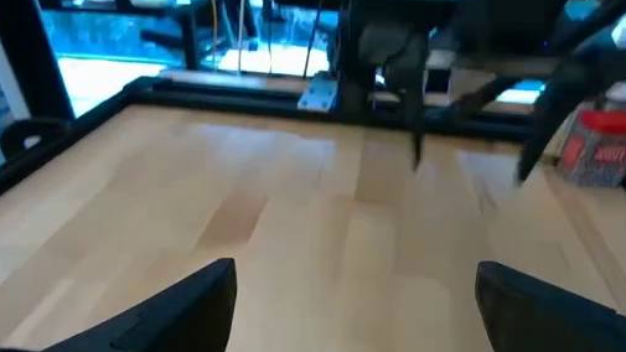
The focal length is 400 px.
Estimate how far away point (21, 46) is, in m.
1.123
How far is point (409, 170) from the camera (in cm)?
51.1
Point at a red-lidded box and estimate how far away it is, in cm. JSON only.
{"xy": [608, 134], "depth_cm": 45.7}
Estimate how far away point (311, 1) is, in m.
0.830
